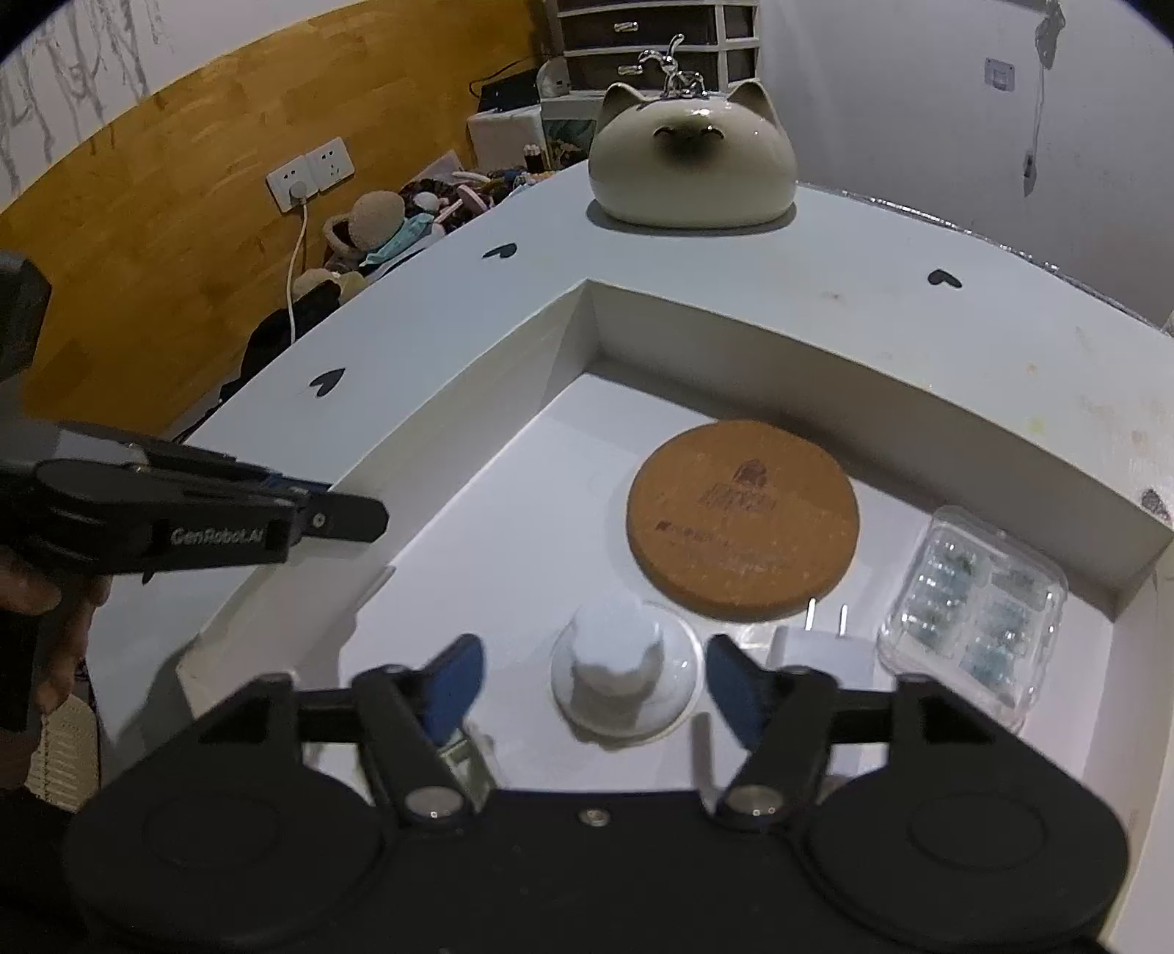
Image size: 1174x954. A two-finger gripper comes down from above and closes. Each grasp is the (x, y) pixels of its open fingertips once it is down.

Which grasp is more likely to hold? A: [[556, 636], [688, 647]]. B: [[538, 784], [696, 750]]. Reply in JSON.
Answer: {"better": "A", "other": "misses"}

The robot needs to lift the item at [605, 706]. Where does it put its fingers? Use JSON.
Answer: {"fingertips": [[544, 685], [691, 644]]}

